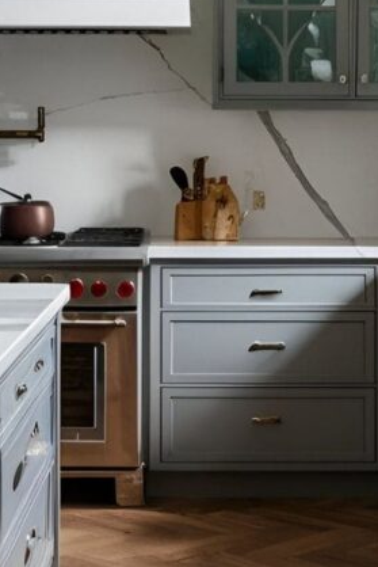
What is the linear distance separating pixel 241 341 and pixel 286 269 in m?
0.29

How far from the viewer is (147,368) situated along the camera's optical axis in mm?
4726

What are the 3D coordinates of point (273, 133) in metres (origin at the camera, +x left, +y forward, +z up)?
(-0.32, 5.18, 0.57)

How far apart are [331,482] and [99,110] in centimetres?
163

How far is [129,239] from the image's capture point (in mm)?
4725

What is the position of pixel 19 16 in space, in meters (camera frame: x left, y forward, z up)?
(0.58, 4.60, 0.91)

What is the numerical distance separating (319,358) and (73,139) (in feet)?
4.27

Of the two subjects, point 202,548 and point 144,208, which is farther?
point 144,208

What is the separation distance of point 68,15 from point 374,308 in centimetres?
145

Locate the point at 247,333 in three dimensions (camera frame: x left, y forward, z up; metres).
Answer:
(-0.20, 4.70, -0.17)

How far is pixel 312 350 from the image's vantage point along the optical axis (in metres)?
4.69

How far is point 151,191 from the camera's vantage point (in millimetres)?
5199

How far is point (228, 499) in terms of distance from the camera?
189 inches

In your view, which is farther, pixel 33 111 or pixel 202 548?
pixel 33 111

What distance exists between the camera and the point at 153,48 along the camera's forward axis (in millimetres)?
5151

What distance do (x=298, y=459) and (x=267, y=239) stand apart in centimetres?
88

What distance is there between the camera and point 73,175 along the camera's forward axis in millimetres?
5205

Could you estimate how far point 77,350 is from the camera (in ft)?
15.2

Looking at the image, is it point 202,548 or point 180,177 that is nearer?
point 202,548

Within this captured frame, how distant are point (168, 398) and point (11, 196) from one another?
40.7 inches

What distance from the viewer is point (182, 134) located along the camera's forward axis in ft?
17.0
